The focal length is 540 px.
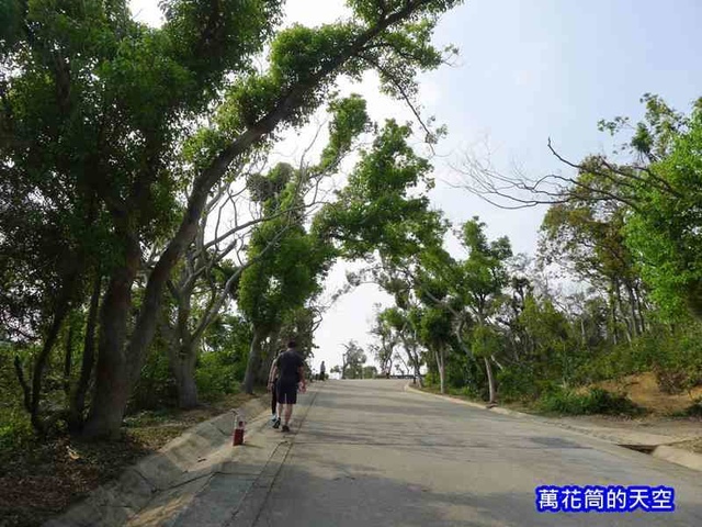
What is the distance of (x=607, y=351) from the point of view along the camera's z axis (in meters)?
22.1

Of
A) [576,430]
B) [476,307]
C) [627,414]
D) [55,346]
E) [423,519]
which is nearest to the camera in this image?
[423,519]

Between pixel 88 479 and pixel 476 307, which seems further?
pixel 476 307

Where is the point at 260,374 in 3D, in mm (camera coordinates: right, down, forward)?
(-4932, 6068, 29219)

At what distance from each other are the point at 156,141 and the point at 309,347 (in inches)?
1544

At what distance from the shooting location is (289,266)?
797 inches

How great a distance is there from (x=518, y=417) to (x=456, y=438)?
758 centimetres

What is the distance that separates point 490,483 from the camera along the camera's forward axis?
21.7ft

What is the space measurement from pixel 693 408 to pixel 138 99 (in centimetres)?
1640

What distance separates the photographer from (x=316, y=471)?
280 inches

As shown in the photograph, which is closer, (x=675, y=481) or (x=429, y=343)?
(x=675, y=481)

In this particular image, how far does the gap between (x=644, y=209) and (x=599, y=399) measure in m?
9.02

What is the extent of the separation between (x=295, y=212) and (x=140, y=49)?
39.9 feet

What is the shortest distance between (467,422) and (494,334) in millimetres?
9675

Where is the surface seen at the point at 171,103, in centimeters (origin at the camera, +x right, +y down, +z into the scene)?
(-244, -217, 730)

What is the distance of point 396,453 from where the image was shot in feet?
28.2

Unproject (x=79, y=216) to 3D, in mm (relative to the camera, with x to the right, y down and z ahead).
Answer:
(-3480, -598, 6871)

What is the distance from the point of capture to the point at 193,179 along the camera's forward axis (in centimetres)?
964

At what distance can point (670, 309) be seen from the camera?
1008 centimetres

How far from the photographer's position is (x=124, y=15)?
7.56 meters

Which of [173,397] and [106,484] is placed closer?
[106,484]

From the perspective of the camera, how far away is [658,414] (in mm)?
15789

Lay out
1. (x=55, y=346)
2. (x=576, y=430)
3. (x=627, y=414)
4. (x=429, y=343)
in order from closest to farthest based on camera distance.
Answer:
1. (x=55, y=346)
2. (x=576, y=430)
3. (x=627, y=414)
4. (x=429, y=343)
